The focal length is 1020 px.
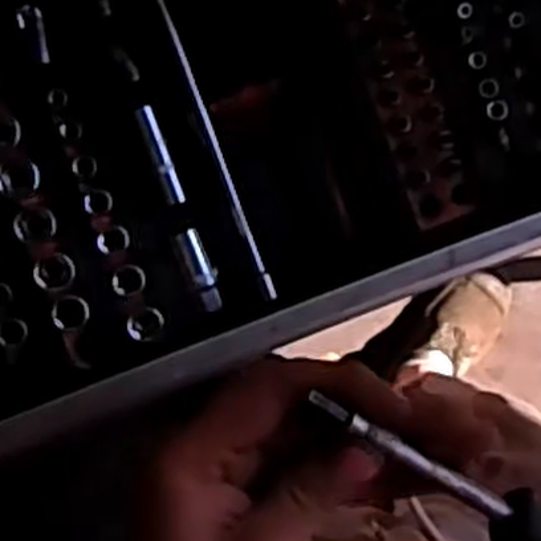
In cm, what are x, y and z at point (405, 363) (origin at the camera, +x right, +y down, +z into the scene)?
(17.0, 11.8, 129.0)

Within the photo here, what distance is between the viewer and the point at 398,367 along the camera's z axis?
1297 mm

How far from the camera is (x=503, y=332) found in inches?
52.58

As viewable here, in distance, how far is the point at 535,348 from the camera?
1.35 meters

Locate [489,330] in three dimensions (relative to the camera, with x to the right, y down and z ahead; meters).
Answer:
(0.286, 0.079, 1.332)

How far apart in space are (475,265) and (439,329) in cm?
68.0

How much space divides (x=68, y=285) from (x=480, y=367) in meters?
0.82

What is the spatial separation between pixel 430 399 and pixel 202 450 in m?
0.07

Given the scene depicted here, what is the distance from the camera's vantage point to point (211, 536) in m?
0.32

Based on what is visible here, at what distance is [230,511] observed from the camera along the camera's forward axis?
1.071 feet

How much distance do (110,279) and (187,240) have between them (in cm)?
5.4

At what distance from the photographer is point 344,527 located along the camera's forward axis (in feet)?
2.29

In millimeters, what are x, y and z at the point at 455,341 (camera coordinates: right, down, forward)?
(233, 89, 1287)

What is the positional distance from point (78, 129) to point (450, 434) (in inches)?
14.55

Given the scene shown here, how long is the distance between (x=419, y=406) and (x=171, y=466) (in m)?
0.08

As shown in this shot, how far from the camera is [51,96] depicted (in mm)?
623

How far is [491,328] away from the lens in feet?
4.37

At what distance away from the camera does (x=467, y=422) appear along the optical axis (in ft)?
1.10
